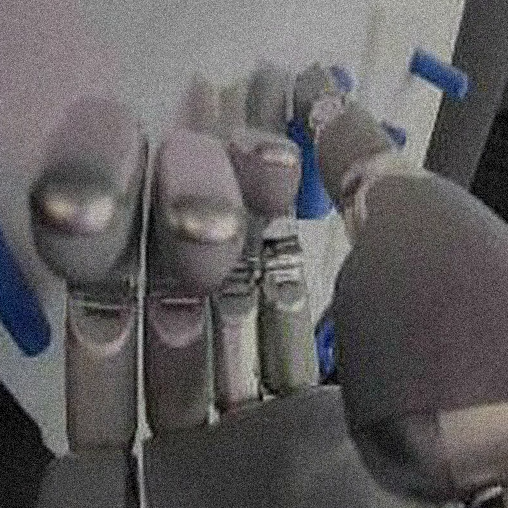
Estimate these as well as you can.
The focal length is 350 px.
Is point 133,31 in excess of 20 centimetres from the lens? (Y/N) N.
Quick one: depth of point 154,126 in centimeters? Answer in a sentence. The scene depth at point 154,126 is 12.4 centimetres.
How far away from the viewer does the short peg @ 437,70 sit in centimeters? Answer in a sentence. From the viewpoint of this photo, the short peg @ 437,70 is 19.3 centimetres away.
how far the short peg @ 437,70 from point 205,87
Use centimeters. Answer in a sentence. In the real scene, the short peg @ 437,70 and point 205,87 are separated by 16.4 centimetres, point to point.
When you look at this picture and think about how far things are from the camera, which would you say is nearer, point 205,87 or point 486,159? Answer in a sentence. Looking at point 205,87 and point 486,159, the camera sits closer to point 205,87.
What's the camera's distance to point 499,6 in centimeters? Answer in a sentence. Seen from the camera, point 499,6 lies at a depth of 30.2 centimetres.
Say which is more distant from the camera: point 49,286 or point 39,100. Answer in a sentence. Of point 49,286 and point 39,100, the camera is farther from point 49,286.
